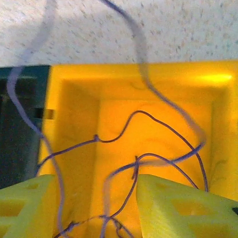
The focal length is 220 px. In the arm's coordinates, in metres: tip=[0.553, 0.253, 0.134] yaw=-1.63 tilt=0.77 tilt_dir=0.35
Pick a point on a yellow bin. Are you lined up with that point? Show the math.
Yellow bin: pixel (229, 95)
Going straight down, the gripper lands at: (141, 170)
Gap right in the picture ≈ 0.062 m
Gap up in the picture ≈ 0.043 m
Picture right, in the arm's axes = (cos(yaw), sin(yaw)) = (cos(-1.63), sin(-1.63)) = (-0.059, -0.998)
Picture up, in the arm's axes = (-sin(yaw), cos(yaw)) = (0.998, -0.059)
Move = gap right · picture right + gap up · picture up = 0.062 · (-0.059, -0.998) + 0.043 · (0.998, -0.059) = (0.039, -0.064) m
Target = tip + move = (0.553, 0.253) + (0.039, -0.064) = (0.592, 0.189) m
Distance to move = √(0.039² + (-0.064)²) = 0.075 m
Lined up (within 0.02 m)? 0.075 ≥ 0.02, so no
